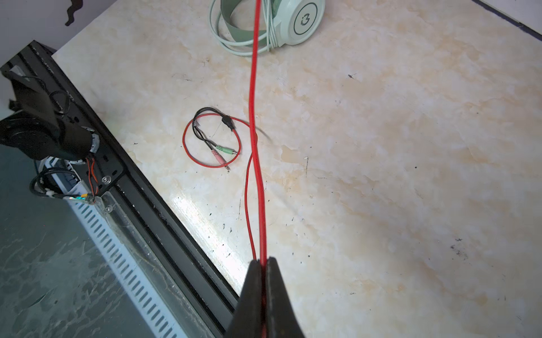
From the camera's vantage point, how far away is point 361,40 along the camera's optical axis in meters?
0.390

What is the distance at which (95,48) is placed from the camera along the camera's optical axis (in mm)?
437

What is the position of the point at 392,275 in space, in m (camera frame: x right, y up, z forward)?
(0.203, -0.169, 0.298)

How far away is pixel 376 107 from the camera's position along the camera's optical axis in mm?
357

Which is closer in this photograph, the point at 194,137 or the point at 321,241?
the point at 321,241

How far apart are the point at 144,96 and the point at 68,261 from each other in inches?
12.40

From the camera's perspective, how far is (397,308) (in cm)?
28.8

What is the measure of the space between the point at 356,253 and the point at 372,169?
0.135 m

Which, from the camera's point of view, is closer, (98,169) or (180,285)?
(180,285)

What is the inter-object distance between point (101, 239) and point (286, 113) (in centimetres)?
39.9

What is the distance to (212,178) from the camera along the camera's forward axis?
35.2 centimetres

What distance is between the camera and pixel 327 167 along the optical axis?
0.341m

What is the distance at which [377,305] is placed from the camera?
29.1cm

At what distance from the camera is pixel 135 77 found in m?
0.412

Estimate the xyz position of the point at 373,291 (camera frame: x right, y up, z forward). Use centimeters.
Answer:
(17.1, -19.1, 29.5)

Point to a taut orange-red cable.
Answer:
[252,87]

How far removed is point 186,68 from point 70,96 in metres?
0.257

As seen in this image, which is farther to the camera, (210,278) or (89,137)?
(89,137)
